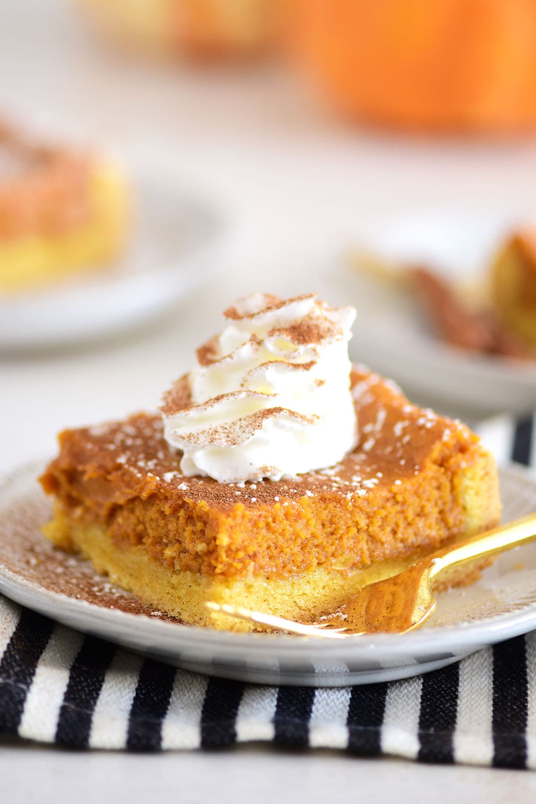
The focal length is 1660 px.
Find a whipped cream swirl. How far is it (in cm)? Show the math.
Location: (266, 393)
Edges: (184, 474), (353, 308)
Apparent span = sqrt((353 - 184)**2 + (474 - 308)**2) = 237 px
True span ~ 5.1 cm
Distance from the camera = focal length * true span / apparent span = 1660 * 5.1 / 237 = 35.7 cm
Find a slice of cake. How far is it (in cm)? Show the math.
Location: (256, 482)
Edges: (57, 504), (487, 453)
Apparent span = sqrt((487 - 57)**2 + (504 - 453)**2) = 433 px
True span ~ 9.3 cm
Distance from the camera = focal length * true span / apparent span = 1660 * 9.3 / 433 = 35.7 cm
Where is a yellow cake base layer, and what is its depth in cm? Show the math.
Location: (240, 590)
Edges: (47, 535), (477, 577)
Apparent span = sqrt((477 - 47)**2 + (577 - 535)**2) = 432 px
True span ~ 9.1 cm
Distance from the camera = focal length * true span / apparent span = 1660 * 9.1 / 432 = 35.0 cm
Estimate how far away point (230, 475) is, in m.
0.348
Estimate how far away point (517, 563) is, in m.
0.366
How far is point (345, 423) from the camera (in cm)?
36.4
